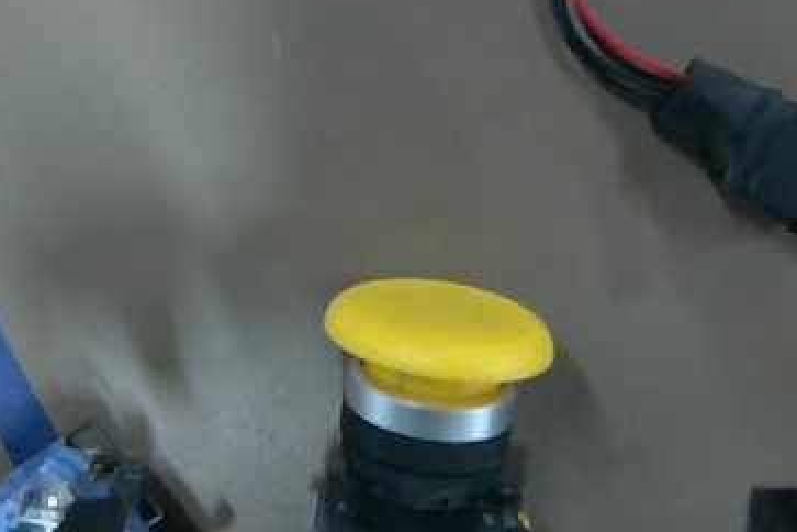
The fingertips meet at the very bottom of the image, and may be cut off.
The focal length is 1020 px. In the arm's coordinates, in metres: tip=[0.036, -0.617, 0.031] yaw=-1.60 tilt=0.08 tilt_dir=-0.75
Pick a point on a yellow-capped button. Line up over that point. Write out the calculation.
Yellow-capped button: pixel (438, 344)
Going straight down, the gripper lands at: (422, 500)
Gap right in the picture ≈ 0.003 m
Gap up in the picture ≈ 0.026 m
Picture right, in the arm's axes = (cos(yaw), sin(yaw)) = (cos(-1.60), sin(-1.60)) = (-0.029, -1.000)
Picture up, in the arm's axes = (-sin(yaw), cos(yaw)) = (1.000, -0.029)
Move = gap right × picture right + gap up × picture up = 0.003 × (-0.029, -1.000) + 0.026 × (1.000, -0.029) = (0.026, -0.004) m
Target = tip + move = (0.036, -0.617) + (0.026, -0.004) = (0.062, -0.621) m
Distance to move = √(0.026² + (-0.004)²) = 0.026 m
Lined up before the move (within 0.02 m)? 0.026 ≥ 0.02, so no
